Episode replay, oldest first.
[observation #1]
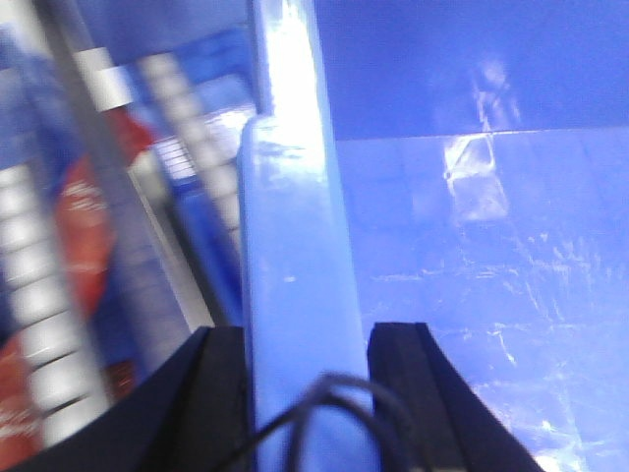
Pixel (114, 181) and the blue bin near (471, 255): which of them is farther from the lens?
Pixel (114, 181).
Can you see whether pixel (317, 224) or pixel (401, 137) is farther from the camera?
Pixel (401, 137).
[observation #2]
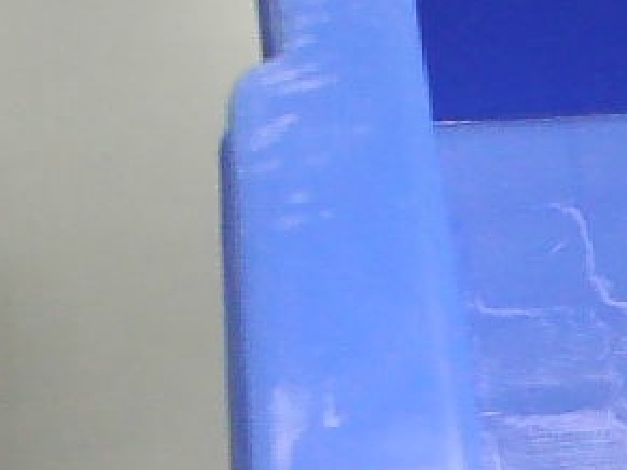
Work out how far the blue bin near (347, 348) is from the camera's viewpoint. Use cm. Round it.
10 centimeters.
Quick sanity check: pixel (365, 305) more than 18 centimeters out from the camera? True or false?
False.
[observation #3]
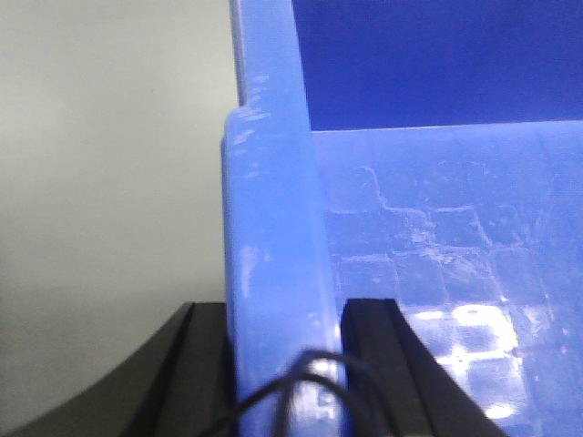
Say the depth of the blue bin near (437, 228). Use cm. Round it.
29 centimeters.
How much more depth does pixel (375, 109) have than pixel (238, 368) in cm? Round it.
20 centimeters.
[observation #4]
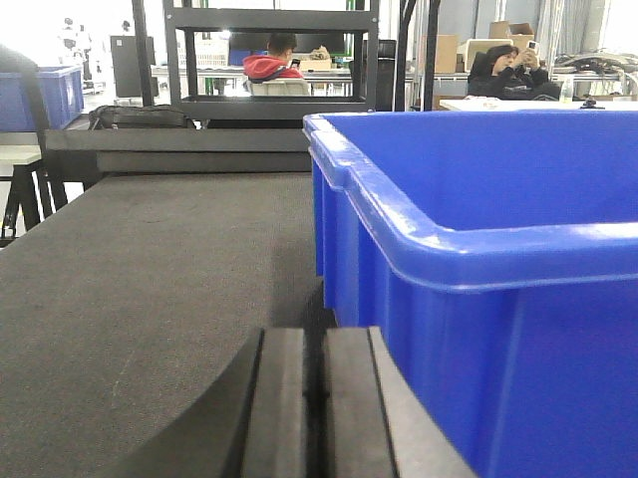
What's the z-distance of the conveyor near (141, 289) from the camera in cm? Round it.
52 centimeters.
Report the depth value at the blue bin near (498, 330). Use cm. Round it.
19 centimeters.
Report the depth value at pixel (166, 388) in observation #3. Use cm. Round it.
8 centimeters.
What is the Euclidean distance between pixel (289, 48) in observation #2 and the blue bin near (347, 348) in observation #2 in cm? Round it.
4 centimeters.
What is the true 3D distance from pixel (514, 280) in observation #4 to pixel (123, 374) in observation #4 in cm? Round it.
32 centimeters.
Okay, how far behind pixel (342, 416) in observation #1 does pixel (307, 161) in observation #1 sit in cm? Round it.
3 centimeters.
